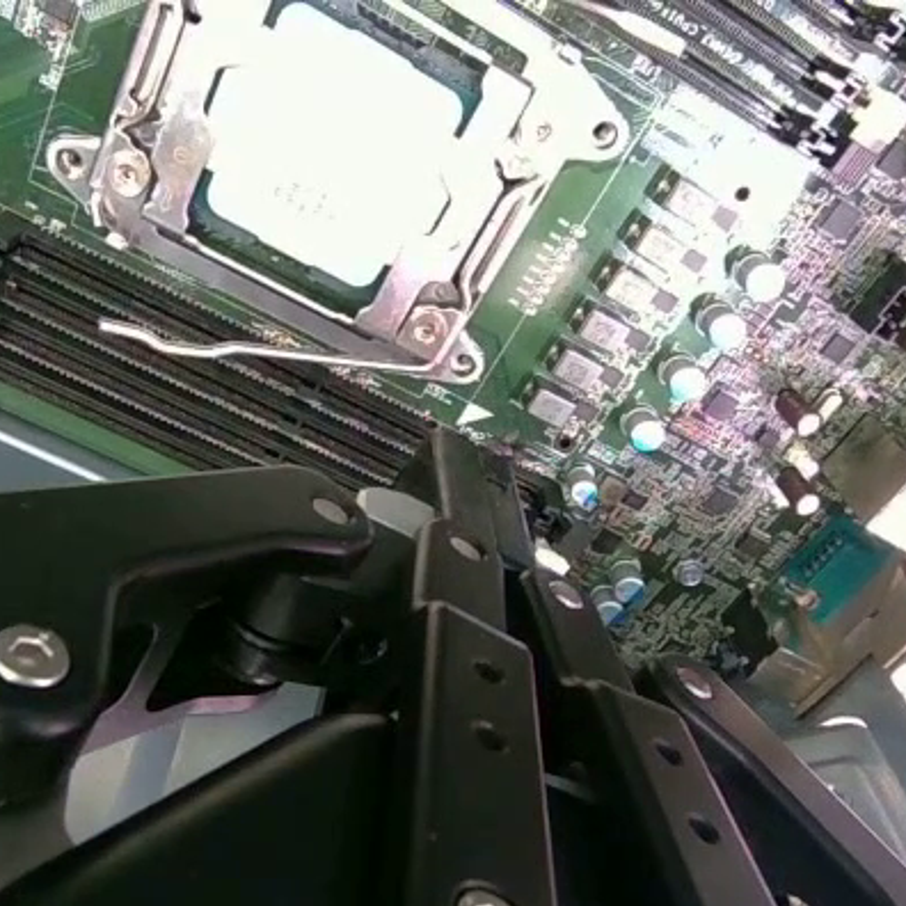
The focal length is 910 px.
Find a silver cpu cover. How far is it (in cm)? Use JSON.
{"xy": [344, 159], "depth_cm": 17.8}
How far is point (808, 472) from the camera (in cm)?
22.1
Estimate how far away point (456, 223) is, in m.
0.185
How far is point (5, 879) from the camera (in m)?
0.066
